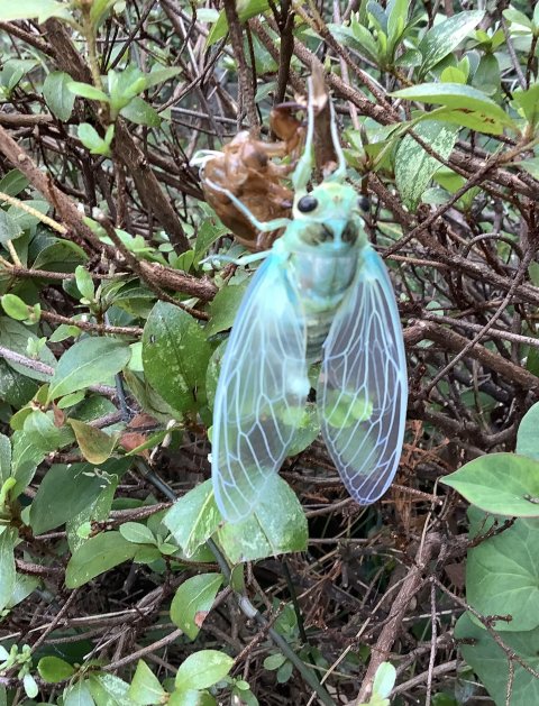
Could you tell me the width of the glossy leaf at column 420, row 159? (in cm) Probably around 0.8 centimetres.
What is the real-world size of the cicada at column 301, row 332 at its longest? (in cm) 6.9 centimetres end to end.
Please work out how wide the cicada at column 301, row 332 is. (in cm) About 2.7 centimetres across.
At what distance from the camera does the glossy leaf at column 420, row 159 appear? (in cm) That's 17.5 centimetres.
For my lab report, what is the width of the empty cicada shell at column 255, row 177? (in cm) Somewhere near 1.3 centimetres.
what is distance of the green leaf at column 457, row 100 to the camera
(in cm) 14.3 centimetres or so.
